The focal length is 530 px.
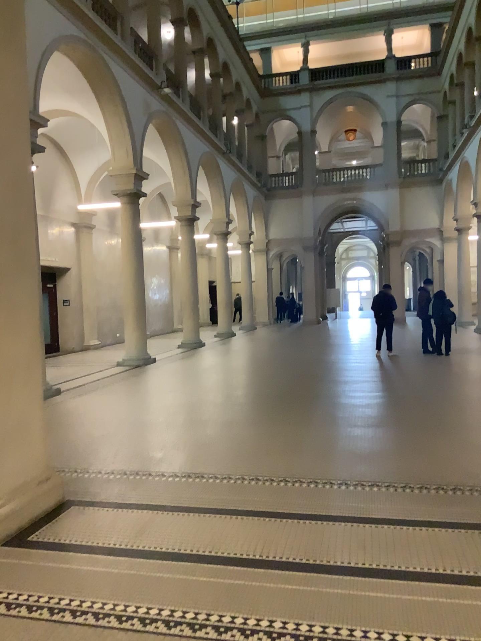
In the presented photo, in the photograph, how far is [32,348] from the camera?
3.99 metres

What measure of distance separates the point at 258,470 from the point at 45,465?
1.74 metres

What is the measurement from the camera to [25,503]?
3.73 m

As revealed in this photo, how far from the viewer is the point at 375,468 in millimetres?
4512

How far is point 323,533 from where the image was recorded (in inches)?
135

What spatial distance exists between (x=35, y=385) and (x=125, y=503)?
112 cm

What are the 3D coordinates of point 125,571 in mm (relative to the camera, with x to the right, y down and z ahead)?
(-650, 1466, 3023)

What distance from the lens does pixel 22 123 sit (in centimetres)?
402

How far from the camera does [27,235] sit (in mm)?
3967

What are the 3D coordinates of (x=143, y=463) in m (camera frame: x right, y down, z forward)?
(-0.88, 1.36, 4.81)

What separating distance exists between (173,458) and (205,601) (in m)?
2.24

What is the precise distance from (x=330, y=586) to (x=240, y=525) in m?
0.93

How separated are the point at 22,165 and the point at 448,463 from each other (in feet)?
13.7

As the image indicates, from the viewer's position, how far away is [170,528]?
3586mm

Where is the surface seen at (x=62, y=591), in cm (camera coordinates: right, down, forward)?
(-94, 148, 284)

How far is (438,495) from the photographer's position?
13.0ft

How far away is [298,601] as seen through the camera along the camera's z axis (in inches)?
105
